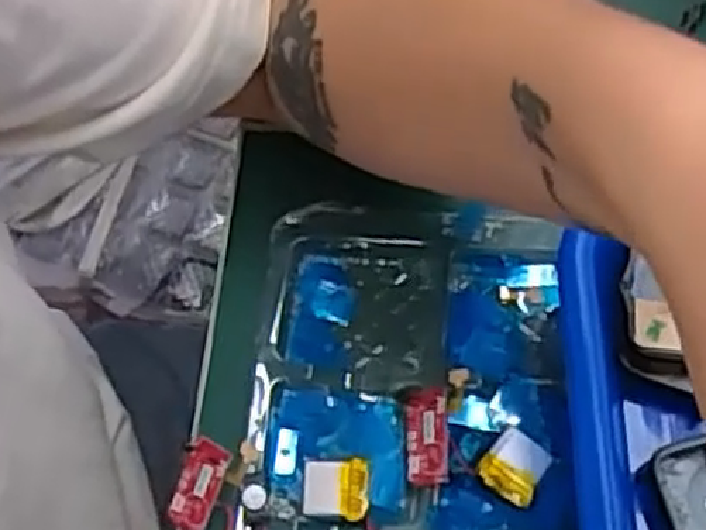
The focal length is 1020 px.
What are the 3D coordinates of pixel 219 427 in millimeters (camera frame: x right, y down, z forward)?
(-41, 50, 314)

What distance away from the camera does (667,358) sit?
30.9cm

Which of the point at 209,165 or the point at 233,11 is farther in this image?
the point at 209,165

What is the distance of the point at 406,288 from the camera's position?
13.75 inches

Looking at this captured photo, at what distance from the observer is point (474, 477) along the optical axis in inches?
12.38

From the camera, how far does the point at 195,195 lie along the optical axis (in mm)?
961

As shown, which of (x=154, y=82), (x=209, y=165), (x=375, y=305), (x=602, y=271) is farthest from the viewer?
(x=209, y=165)

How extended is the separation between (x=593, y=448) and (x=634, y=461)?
12 mm

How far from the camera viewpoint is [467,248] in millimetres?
346

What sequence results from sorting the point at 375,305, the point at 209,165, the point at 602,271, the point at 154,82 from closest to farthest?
the point at 154,82, the point at 602,271, the point at 375,305, the point at 209,165

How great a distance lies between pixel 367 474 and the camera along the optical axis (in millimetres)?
317

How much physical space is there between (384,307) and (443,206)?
0.131 ft

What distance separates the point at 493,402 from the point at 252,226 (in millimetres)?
101

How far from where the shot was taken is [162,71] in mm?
280

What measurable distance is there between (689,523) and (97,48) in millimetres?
212

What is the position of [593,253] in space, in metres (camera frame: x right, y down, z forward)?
(0.073, -0.004, 0.310)

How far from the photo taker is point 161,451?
0.51m

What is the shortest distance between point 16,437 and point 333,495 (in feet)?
0.32

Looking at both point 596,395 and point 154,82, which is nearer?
point 154,82

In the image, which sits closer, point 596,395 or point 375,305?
point 596,395

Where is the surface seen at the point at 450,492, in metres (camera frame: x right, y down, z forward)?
(0.029, 0.069, 0.313)

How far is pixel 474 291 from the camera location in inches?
13.88

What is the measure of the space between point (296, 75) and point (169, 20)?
0.04 m
